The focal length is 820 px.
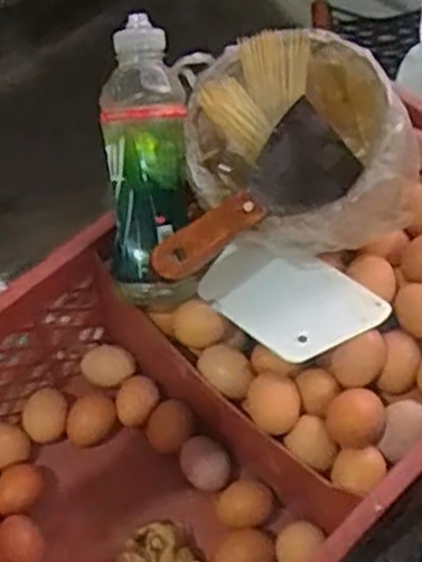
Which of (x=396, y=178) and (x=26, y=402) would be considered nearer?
(x=396, y=178)

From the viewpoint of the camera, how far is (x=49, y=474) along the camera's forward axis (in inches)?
29.77

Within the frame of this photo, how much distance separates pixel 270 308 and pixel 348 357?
79 mm

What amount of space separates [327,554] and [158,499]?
0.212 meters

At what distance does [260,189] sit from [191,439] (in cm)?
23.4

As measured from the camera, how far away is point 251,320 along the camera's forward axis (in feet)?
2.233

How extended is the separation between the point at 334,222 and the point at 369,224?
0.038 m

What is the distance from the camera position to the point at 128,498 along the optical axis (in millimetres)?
722

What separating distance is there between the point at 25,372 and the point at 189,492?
18.2 cm

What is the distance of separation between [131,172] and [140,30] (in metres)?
0.113

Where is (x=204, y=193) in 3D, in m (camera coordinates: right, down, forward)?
(-0.006, -0.072, 0.674)

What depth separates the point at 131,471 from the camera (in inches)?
28.99

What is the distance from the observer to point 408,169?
0.644 m

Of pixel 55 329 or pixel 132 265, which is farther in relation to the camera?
pixel 55 329

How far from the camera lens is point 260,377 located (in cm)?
65.4

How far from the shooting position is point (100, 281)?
2.415 ft

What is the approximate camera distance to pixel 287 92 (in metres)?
0.686

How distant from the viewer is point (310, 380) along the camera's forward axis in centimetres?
65.6

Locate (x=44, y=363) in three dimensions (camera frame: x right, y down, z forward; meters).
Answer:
(-0.154, 0.076, 0.749)

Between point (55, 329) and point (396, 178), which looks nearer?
point (396, 178)

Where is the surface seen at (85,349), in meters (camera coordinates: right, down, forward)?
(-0.122, 0.067, 0.795)
